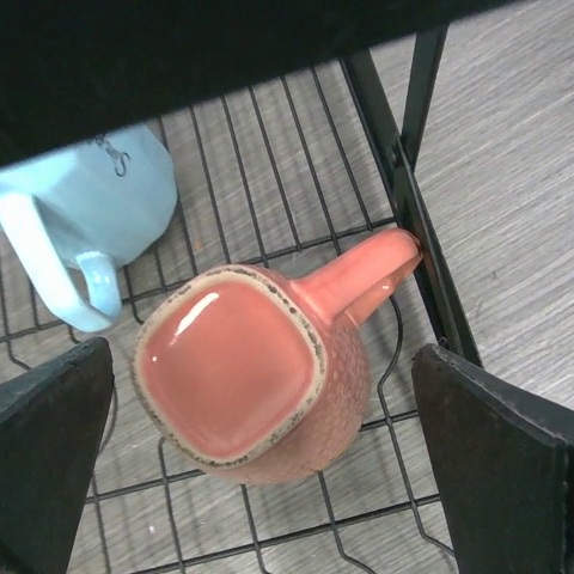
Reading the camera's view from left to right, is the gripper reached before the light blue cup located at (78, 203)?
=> No
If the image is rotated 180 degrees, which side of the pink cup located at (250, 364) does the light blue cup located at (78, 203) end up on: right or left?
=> Right
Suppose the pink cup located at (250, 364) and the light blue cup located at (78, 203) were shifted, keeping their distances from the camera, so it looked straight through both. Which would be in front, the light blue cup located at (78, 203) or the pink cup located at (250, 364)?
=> The pink cup
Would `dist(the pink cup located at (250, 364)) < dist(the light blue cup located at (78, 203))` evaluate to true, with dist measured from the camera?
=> Yes
